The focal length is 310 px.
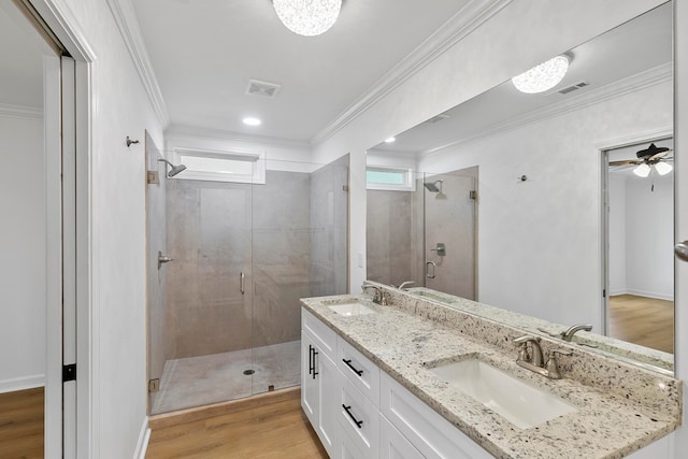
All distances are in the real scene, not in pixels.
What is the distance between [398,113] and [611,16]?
4.32 feet

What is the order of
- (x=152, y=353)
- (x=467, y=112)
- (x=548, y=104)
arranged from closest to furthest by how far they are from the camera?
(x=548, y=104)
(x=467, y=112)
(x=152, y=353)

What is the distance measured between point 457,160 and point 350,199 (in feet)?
4.07

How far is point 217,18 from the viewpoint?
5.42ft

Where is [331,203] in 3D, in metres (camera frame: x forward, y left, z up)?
(3.30, 0.13, 0.28)

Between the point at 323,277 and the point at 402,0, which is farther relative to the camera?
the point at 323,277

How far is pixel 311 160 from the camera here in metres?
4.02

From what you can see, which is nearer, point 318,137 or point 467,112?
point 467,112

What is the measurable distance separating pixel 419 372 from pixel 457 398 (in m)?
0.20

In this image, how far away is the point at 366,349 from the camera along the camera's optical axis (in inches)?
55.4

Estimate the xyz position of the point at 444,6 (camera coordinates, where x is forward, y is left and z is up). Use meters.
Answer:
(1.57, -0.51, 1.13)

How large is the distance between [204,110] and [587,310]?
3.17 metres

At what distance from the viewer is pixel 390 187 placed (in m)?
2.43

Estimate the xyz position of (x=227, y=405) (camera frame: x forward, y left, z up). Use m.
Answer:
(2.52, 0.95, -1.44)

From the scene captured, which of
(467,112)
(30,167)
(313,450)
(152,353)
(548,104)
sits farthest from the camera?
(152,353)

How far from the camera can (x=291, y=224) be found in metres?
3.52

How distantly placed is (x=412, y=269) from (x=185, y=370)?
8.01 ft

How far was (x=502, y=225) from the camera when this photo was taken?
1.55 m

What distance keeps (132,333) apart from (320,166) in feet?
7.84

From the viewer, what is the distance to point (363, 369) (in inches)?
57.4

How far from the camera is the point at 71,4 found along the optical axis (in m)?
0.98

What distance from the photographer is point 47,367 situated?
3.49 feet

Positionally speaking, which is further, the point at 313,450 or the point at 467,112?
the point at 313,450
